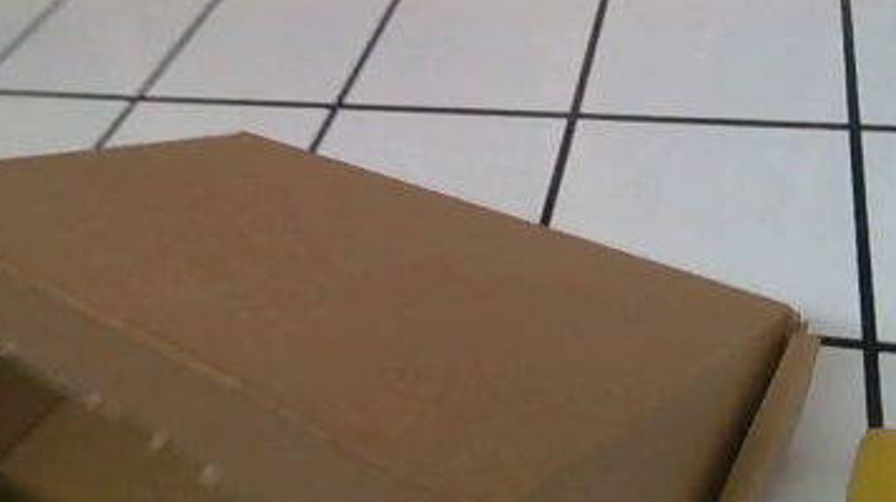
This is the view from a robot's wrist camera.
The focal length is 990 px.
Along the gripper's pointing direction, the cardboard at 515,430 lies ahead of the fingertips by 61 mm.
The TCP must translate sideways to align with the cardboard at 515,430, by 20 mm to the right.
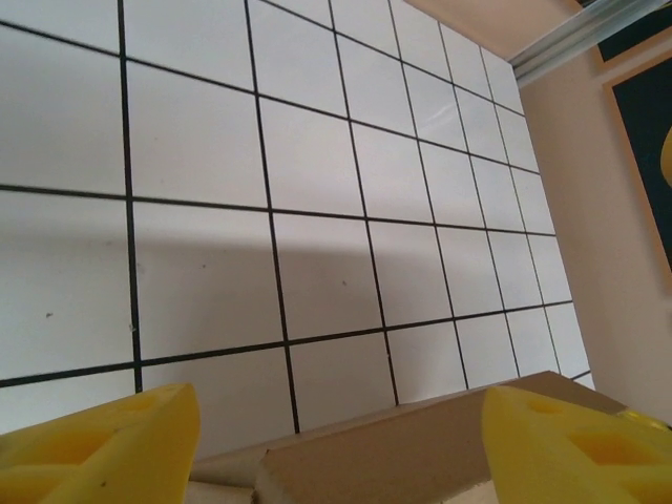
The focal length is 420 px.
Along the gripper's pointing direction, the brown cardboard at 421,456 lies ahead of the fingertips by 26 mm.
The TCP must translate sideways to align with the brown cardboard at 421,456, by 28 mm to the right.
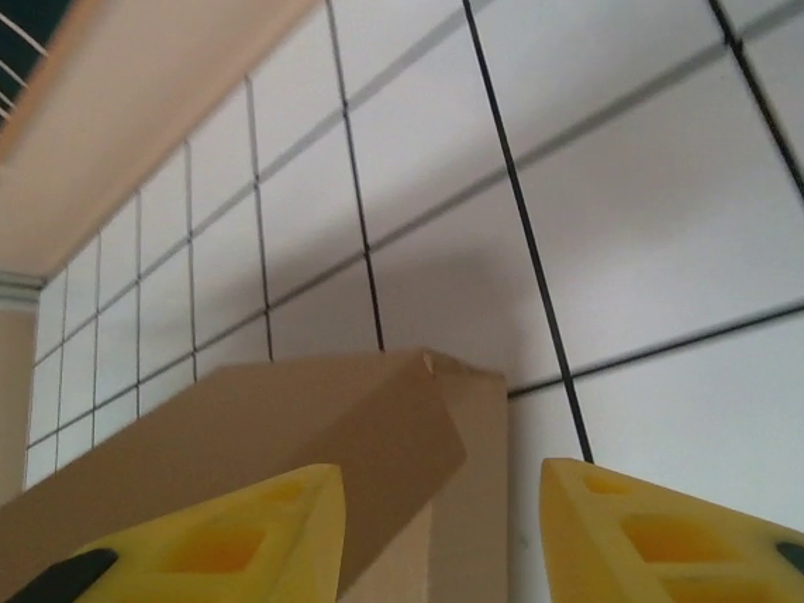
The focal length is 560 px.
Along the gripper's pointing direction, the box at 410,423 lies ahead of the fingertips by 72 mm.
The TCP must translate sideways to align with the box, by 8 mm to the left.
